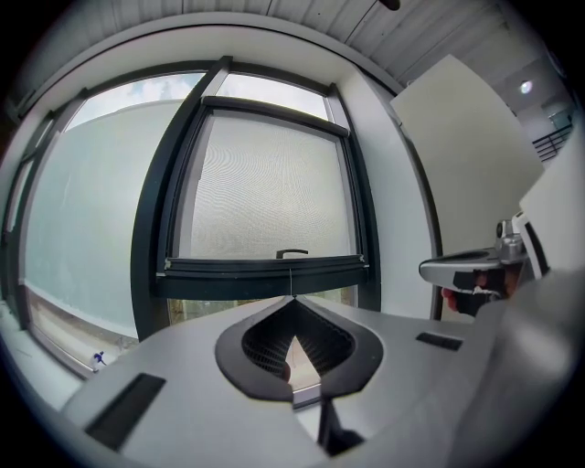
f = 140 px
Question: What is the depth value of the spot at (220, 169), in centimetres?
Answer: 51.5 centimetres

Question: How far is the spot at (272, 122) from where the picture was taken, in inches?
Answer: 24.6 inches

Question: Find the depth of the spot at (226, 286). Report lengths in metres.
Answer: 0.407 metres

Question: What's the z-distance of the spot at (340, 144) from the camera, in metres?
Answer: 0.747 metres

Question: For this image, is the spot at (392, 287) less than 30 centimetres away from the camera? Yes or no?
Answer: No

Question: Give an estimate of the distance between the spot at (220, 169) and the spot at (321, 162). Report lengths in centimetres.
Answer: 52.5 centimetres

